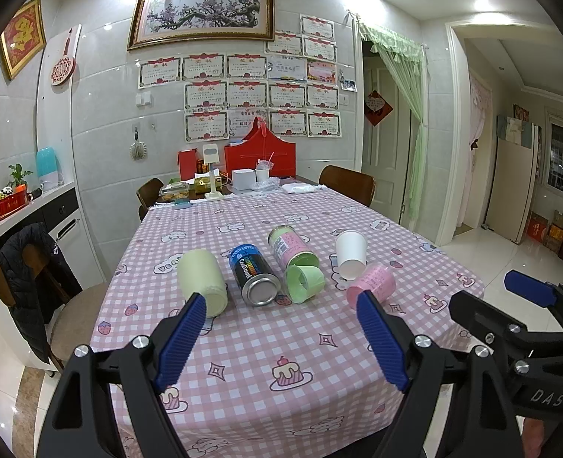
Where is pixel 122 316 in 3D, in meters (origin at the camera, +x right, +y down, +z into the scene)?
(-0.281, 0.153, 0.312)

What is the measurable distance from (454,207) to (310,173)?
1.656 m

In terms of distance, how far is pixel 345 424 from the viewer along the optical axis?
0.256m

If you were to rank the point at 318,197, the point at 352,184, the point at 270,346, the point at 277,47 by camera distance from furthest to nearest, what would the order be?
1. the point at 277,47
2. the point at 352,184
3. the point at 318,197
4. the point at 270,346

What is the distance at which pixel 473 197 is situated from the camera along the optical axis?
231.6 cm

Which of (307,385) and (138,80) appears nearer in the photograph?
(307,385)

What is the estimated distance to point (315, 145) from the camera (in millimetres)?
1572

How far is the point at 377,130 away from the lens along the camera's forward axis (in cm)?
224.6

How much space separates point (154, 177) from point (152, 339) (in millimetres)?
1462

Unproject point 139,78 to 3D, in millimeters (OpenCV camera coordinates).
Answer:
(-876, -942, 983)

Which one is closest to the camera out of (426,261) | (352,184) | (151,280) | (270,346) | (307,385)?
(307,385)

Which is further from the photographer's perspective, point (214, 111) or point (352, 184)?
point (214, 111)

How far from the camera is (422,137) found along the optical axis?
73.93 inches

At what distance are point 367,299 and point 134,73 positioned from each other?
162.9cm

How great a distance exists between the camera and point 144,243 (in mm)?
565

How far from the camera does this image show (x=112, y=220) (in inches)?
49.12

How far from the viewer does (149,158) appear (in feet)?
3.972

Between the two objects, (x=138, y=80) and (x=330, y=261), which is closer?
(x=330, y=261)

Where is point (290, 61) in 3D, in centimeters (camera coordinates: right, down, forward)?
(6.5, -114.6, 126.5)

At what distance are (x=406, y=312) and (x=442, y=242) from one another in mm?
2312

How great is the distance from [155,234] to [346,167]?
1508 millimetres

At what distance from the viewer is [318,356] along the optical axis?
0.886ft

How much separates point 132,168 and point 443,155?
2.650m
